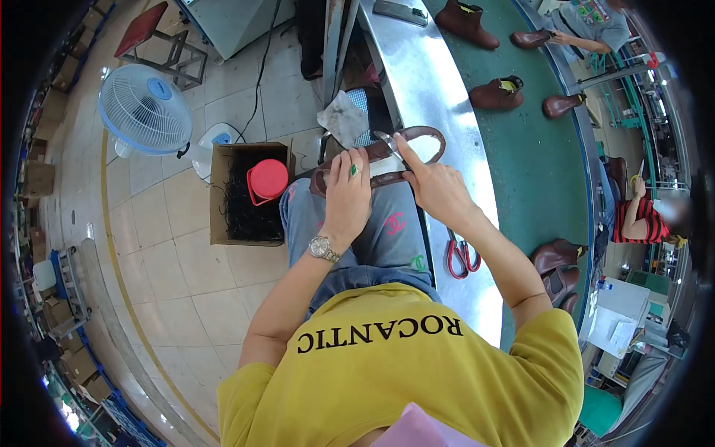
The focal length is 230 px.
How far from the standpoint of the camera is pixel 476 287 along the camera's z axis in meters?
0.55

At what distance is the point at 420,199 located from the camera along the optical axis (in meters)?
0.32

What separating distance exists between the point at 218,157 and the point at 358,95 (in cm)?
64.4

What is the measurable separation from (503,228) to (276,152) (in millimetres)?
916

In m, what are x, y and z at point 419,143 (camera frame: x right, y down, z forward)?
(0.111, -0.149, 0.385)

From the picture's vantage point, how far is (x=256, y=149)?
0.89 meters

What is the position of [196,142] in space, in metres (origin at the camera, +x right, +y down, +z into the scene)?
(-0.960, -0.497, 1.035)

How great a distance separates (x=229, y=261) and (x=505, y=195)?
54.53 inches

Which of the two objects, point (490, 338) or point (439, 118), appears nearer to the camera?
point (439, 118)

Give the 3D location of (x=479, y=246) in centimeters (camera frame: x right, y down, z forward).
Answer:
(16.2, 2.8, 27.4)

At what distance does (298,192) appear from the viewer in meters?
0.50

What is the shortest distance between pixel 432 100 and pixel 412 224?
0.33 metres

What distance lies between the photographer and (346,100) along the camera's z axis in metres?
0.74

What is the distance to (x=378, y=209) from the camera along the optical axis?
0.53m

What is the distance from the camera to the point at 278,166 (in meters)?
0.75

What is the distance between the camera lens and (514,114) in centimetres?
57.1

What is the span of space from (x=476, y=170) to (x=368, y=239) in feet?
1.11

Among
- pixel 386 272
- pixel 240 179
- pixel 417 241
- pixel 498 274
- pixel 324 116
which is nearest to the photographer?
pixel 498 274

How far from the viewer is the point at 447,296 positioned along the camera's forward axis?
55.3cm

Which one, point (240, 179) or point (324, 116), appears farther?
point (240, 179)

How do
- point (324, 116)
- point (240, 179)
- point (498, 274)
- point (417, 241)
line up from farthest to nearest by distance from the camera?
point (240, 179) > point (324, 116) > point (417, 241) > point (498, 274)

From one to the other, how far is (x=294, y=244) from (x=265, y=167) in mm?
379

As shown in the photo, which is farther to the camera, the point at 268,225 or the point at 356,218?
the point at 268,225
